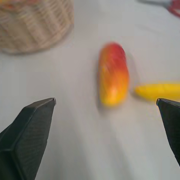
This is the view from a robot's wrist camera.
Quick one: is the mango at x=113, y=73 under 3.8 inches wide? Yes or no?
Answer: Yes
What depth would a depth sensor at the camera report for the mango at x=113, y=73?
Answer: Around 8.5 inches
